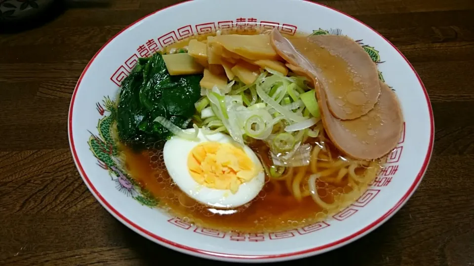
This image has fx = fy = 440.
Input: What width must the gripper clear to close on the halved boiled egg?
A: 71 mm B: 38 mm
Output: B
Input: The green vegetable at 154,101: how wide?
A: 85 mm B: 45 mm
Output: B
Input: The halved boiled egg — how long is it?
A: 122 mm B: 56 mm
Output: B
